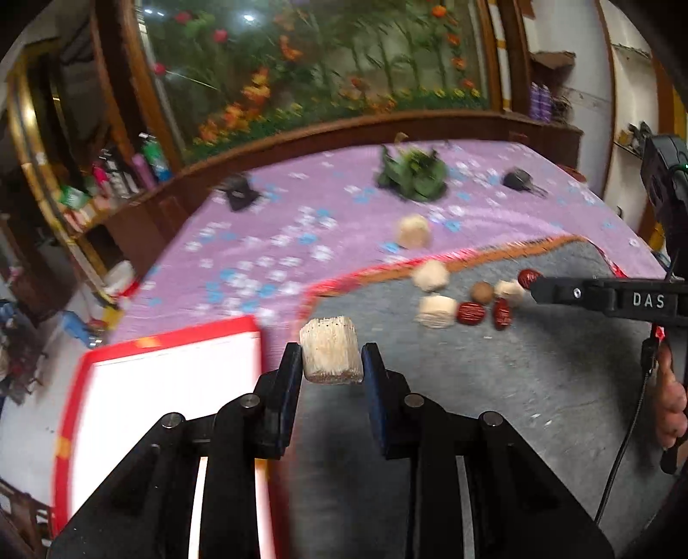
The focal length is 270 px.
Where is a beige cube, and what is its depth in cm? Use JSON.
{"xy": [330, 352], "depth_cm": 10.9}
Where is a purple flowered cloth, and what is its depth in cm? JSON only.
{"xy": [321, 222], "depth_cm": 39.0}
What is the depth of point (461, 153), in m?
0.504
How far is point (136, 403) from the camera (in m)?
0.197
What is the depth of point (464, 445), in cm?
6.1
